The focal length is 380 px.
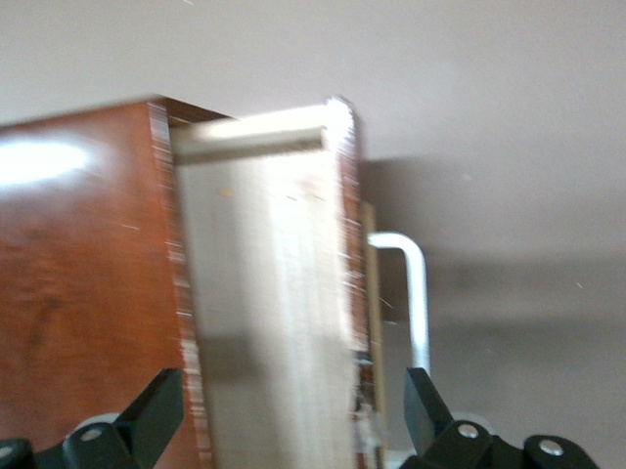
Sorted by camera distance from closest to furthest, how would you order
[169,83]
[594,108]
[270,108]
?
1. [594,108]
2. [270,108]
3. [169,83]

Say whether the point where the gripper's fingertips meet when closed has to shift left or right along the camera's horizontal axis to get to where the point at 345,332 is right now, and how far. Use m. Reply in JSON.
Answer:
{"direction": "right", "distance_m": 0.029}

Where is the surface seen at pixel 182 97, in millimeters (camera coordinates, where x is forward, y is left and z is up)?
(432, 153, 162)

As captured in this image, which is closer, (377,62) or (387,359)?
(377,62)

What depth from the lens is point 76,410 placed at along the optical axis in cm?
25.8

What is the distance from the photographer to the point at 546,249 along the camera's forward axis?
0.349 m

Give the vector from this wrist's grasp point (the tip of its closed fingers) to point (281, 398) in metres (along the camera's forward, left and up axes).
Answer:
(0.104, 0.014, -0.051)

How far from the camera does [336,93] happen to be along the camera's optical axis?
38.2cm

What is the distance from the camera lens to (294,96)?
395 millimetres

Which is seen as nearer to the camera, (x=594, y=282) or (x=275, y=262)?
(x=275, y=262)

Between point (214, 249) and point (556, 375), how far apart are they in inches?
13.46

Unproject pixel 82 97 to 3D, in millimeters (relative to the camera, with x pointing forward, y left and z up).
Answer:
(470, 292, 177)

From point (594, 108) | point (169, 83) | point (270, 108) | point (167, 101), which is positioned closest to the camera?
point (167, 101)

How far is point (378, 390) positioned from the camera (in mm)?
240

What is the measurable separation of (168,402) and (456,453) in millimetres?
101

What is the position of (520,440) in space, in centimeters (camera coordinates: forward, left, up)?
(38.1, -20.8, -20.5)

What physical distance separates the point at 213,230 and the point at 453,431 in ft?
0.622

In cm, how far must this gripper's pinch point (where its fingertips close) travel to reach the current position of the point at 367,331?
7.5

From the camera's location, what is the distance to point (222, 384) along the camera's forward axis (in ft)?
0.859

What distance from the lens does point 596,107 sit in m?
0.322

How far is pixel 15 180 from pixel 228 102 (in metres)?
0.230

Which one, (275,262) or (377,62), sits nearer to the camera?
(275,262)

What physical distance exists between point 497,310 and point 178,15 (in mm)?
462

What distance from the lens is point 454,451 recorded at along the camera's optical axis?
0.097 metres

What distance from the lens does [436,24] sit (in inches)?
13.67

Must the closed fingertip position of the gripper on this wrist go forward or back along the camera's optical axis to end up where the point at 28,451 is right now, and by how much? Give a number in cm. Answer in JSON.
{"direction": "back", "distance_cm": 6.2}

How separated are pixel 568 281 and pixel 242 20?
0.417 meters
